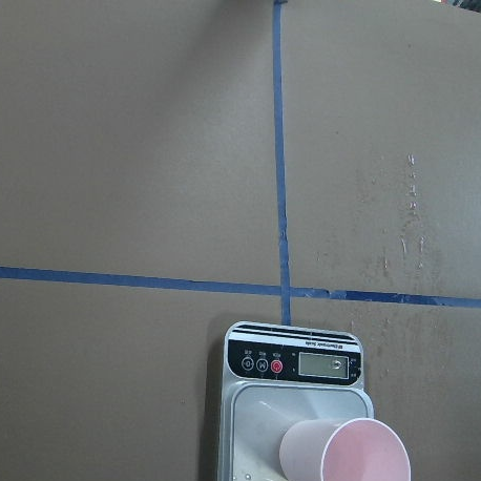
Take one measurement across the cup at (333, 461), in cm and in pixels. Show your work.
Real span ≈ 10.0 cm
Endpoints: (280, 461), (409, 461)
Span in pixels = 409 - 280 = 129 px
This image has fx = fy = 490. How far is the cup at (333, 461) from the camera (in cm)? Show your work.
Depth = focal length × real span / span in pixels = 490 × 10.0 / 129 = 38.0 cm
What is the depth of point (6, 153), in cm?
45.2
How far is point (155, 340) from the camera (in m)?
0.455
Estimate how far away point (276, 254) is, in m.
0.507
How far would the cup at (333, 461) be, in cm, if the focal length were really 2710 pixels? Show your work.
Depth = focal length × real span / span in pixels = 2710 × 10.0 / 129 = 210.1 cm
